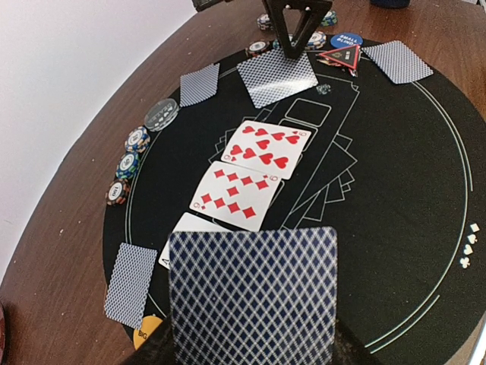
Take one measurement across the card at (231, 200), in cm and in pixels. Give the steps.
True span ~ 6.0 cm
Edges: (224, 221), (244, 167)
Span in pixels = sqrt((244 - 224)**2 + (221 - 167)**2) = 58 px
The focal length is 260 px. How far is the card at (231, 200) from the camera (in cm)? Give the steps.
Depth = focal length * true span / span in pixels = 260 * 6.0 / 58 = 26.9 cm
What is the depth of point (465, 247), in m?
0.155
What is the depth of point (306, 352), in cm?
6.5
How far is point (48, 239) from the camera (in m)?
0.353
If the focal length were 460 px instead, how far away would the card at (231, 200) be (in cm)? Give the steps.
Depth = focal length * true span / span in pixels = 460 * 6.0 / 58 = 47.6 cm
